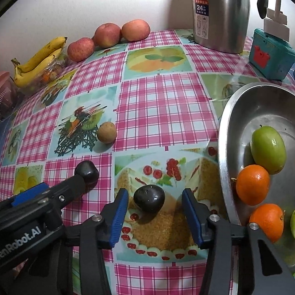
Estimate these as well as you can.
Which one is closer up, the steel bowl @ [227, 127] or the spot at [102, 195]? The steel bowl @ [227, 127].
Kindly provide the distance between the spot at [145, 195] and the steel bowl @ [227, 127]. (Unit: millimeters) 91 mm.
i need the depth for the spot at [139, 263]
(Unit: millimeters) 98 mm.
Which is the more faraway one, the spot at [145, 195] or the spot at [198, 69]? The spot at [198, 69].
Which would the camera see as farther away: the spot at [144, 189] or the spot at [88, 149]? The spot at [88, 149].
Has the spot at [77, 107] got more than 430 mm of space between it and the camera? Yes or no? No.
